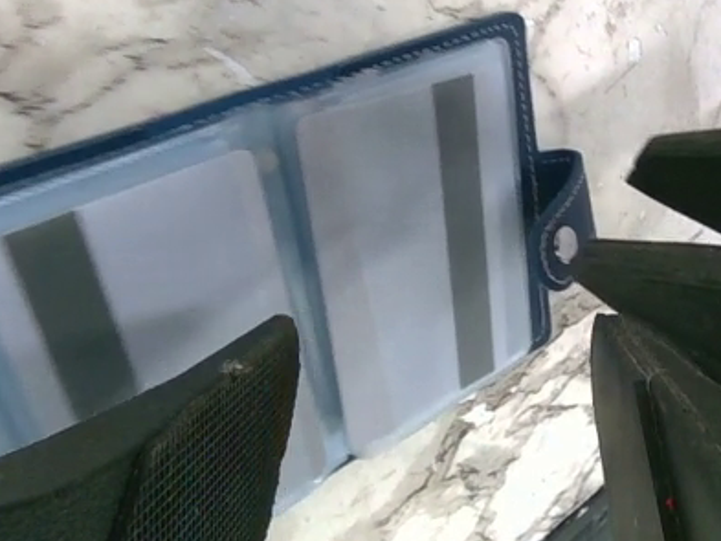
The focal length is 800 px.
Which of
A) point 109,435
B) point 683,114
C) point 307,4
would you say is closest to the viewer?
point 109,435

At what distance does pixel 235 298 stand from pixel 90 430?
7.4 cm

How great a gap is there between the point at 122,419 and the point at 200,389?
0.011 metres

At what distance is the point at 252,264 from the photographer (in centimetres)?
17.0

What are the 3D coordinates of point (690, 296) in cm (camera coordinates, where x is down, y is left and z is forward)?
(0.5, -6.4, 14.6)

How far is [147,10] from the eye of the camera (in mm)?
154

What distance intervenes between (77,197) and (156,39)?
34 millimetres

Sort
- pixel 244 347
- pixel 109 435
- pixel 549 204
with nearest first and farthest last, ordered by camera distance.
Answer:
pixel 109 435 < pixel 244 347 < pixel 549 204

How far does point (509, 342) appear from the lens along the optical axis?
231mm

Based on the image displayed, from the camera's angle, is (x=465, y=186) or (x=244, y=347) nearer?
(x=244, y=347)

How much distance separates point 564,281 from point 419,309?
4.6 centimetres

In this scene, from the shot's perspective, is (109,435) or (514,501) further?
(514,501)

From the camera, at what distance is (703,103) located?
262 mm

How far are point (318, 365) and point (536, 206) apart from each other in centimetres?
7.5

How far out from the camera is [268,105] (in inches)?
6.59

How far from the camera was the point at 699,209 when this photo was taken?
0.180 metres

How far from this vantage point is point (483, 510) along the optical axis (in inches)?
10.38

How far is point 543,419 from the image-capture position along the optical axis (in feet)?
0.876

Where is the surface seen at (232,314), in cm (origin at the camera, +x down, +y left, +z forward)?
(0.9, 2.6, 17.1)

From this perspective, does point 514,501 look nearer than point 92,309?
No

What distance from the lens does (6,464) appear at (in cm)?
8.7

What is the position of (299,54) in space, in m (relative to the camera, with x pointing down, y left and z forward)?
(-0.047, 0.013, 0.174)

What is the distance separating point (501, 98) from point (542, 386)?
10.7 centimetres
